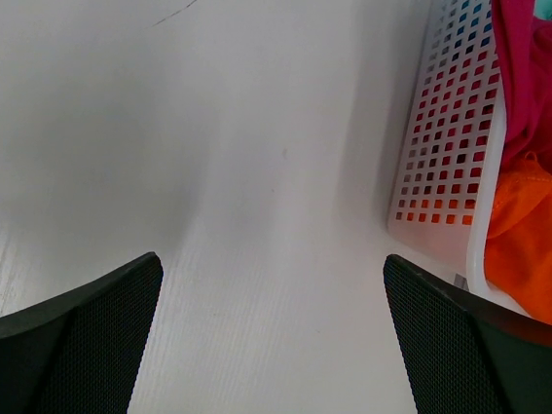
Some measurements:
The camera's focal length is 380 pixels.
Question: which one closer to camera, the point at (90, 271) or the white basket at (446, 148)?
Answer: The point at (90, 271).

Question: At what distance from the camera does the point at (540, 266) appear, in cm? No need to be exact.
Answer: About 24 cm.

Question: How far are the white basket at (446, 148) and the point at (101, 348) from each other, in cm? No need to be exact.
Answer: About 25 cm.

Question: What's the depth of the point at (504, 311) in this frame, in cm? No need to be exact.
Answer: About 9 cm.

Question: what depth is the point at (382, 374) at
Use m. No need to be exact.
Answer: About 0.34 m.

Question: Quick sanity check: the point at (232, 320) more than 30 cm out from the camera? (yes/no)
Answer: No.

